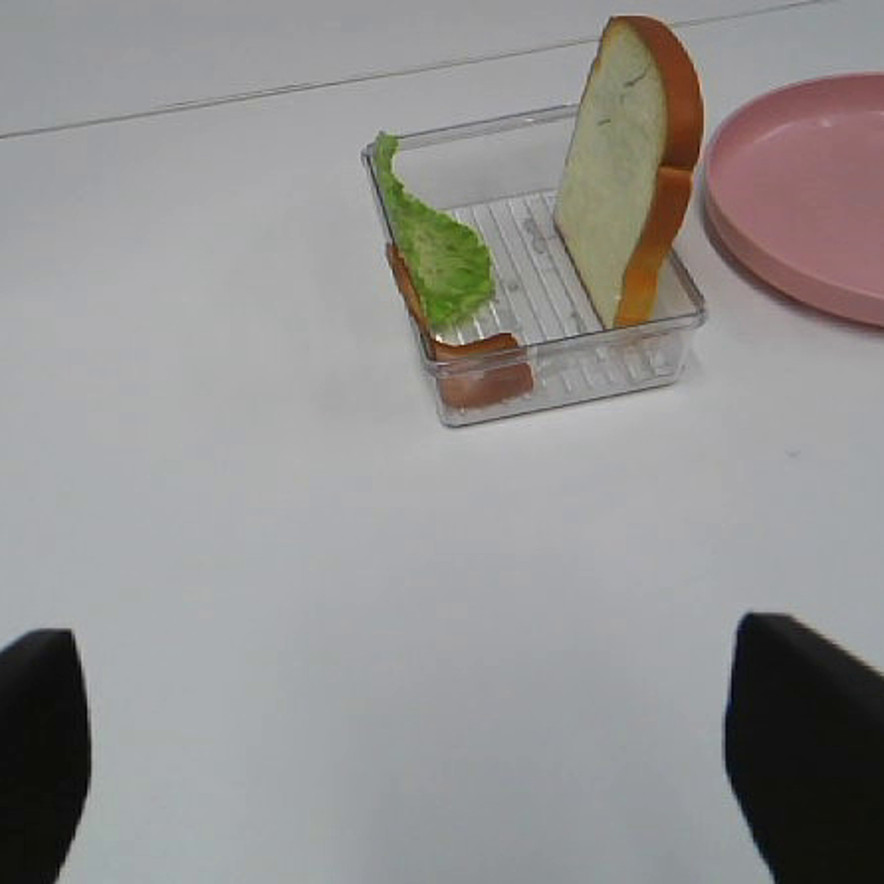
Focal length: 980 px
Q: How much left-right adjustment before the fingers are lined up with the bread at pixel (623,199)?
A: right by 11.3 centimeters
Q: What's the remaining forward stroke to the bread at pixel (623,199)?
A: 37.9 centimeters
